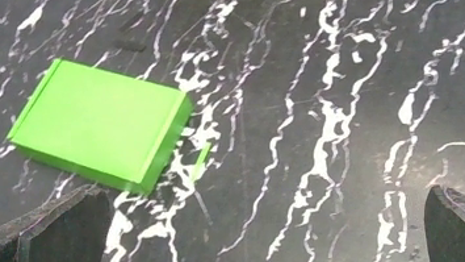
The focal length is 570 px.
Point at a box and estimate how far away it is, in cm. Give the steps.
Location: (99, 125)
Edges: (81, 175), (117, 74)
Apparent span = sqrt((117 - 81)^2 + (175 - 74)^2) = 107 px
Actual span ≈ 8.7 cm
Depth = focal length * actual span / apparent span = 570 * 8.7 / 107 = 46.3 cm
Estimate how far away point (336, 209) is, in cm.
41.1
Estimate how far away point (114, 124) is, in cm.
44.6
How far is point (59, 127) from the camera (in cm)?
45.2
